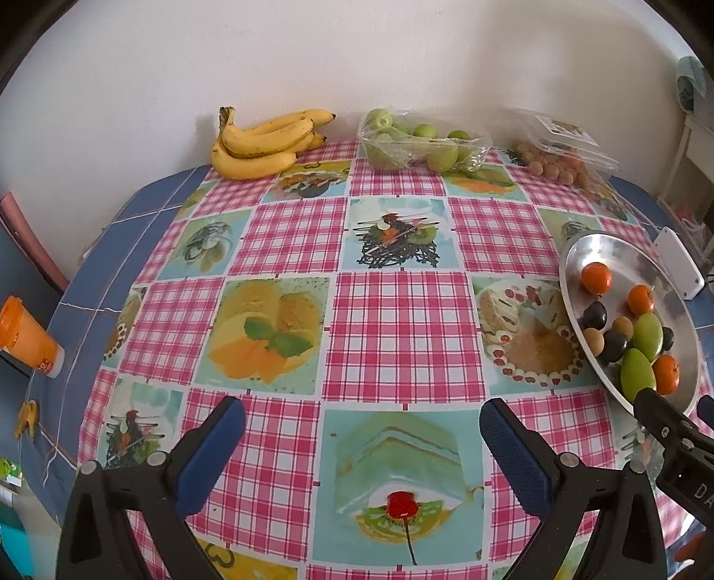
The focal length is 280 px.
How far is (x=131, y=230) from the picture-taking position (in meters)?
0.408

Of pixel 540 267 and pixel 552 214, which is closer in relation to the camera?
pixel 540 267

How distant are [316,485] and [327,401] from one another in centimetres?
6.4

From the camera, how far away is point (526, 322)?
0.718 feet

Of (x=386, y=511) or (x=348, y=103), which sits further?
(x=348, y=103)

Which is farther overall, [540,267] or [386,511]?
[540,267]

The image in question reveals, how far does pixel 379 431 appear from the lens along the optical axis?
0.179 m

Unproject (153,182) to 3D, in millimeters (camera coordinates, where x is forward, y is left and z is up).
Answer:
(540, 509, 284)

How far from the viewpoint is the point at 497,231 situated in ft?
0.951

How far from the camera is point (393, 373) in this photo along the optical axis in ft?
0.673

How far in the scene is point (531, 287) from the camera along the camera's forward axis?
0.240m

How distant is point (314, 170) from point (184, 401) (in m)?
0.365

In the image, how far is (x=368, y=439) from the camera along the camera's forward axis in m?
0.175

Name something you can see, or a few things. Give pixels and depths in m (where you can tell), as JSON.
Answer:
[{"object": "orange cup", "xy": [23, 337]}, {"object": "checked tablecloth", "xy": [401, 332], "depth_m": 0.227}]

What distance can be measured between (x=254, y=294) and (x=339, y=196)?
16.9cm

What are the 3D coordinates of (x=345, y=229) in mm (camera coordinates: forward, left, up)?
(311, 12, 68)

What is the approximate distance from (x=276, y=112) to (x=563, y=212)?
0.502 m

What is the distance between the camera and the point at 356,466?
16.4cm
